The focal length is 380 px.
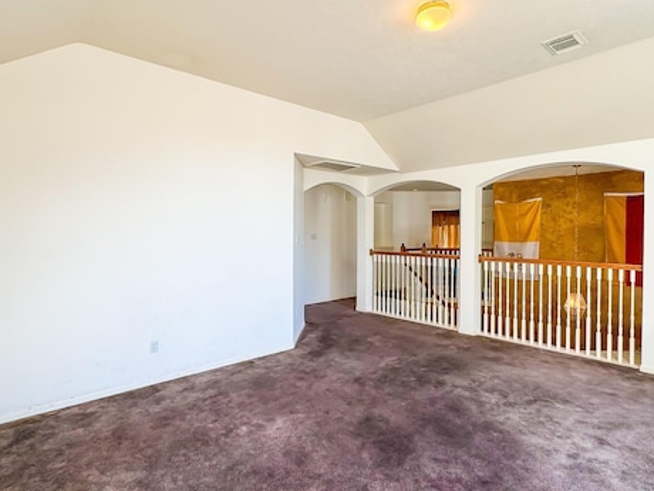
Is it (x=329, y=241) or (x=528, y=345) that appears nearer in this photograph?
(x=528, y=345)

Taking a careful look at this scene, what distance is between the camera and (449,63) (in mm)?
3511

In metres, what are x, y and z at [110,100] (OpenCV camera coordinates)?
(-1.85, -1.23, 3.33)

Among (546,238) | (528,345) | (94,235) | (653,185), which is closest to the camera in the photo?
(94,235)

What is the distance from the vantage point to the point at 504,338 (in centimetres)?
515

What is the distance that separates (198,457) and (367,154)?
443cm

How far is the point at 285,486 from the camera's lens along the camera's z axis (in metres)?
2.04

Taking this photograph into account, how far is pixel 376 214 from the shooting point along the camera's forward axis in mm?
9301

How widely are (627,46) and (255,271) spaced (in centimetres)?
390

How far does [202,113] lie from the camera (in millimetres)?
3912

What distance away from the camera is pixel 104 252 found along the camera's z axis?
3.28 meters

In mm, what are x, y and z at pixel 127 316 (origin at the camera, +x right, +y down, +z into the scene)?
(-1784, 644, 3394)

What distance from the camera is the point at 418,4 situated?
262 centimetres

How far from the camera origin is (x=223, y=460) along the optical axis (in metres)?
2.29

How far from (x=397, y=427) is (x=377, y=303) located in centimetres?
423

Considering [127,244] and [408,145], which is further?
[408,145]

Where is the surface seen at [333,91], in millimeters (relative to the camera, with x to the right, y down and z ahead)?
(70, -1657, 4263)

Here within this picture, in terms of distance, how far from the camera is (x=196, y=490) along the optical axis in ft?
6.62

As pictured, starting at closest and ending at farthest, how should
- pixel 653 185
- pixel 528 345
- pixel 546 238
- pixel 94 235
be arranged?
1. pixel 94 235
2. pixel 653 185
3. pixel 528 345
4. pixel 546 238

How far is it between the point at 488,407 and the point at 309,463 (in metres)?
1.61

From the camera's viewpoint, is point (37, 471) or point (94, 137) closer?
point (37, 471)

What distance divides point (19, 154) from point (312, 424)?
298 cm

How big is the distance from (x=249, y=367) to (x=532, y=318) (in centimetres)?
357
